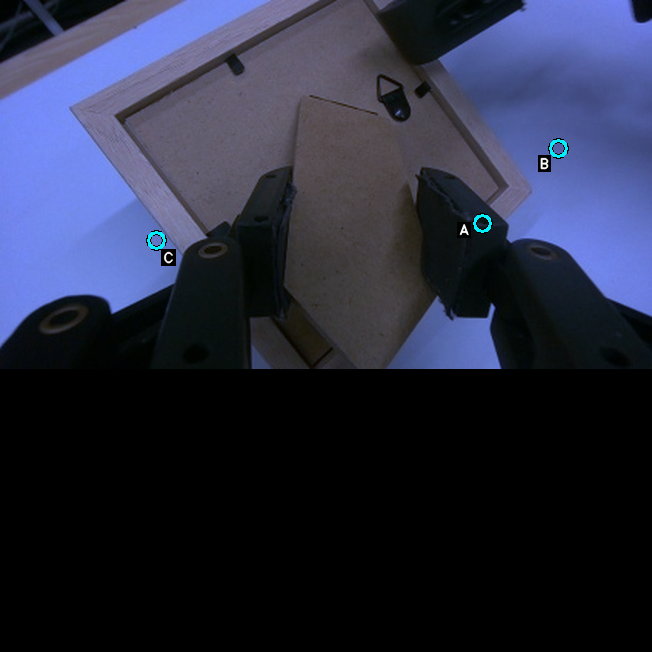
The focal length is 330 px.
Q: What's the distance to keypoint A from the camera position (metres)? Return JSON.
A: {"value_m": 0.063}
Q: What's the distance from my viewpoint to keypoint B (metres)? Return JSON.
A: {"value_m": 0.170}
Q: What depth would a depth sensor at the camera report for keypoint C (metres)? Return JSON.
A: {"value_m": 0.165}
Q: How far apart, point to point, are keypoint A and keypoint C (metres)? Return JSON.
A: {"value_m": 0.154}
